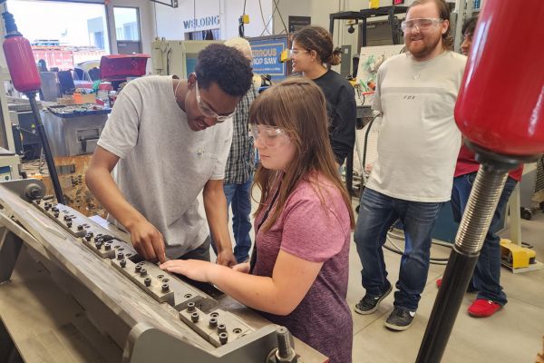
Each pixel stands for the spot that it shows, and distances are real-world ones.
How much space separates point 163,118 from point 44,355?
0.67m

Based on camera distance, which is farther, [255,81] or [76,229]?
[255,81]

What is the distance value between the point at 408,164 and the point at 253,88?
3.65 feet

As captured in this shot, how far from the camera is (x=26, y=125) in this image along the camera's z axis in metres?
4.79

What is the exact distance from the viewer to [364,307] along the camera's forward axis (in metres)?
2.18

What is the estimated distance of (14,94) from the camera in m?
5.39

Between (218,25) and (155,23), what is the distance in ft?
8.33

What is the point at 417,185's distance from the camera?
181 centimetres

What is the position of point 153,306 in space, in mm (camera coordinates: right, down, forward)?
(-218, 230, 747)

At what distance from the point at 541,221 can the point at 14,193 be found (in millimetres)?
3763

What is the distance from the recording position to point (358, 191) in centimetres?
400

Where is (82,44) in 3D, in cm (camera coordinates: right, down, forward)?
(-407, -293, 869)

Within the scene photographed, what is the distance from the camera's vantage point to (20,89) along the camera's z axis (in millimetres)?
1669

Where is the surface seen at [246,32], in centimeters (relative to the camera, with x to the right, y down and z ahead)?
(-42, -245, 664)

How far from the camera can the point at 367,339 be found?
199 cm

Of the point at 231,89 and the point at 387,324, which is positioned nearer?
the point at 231,89

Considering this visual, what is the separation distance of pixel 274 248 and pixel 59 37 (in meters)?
9.29

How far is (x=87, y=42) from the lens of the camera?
8789 mm

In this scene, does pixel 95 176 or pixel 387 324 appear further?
pixel 387 324

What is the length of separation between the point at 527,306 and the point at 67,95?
450 centimetres

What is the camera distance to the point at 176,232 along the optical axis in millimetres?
1304

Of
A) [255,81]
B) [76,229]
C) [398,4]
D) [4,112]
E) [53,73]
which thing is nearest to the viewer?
[76,229]

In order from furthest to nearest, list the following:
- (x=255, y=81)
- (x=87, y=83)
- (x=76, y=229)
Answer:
(x=87, y=83)
(x=255, y=81)
(x=76, y=229)
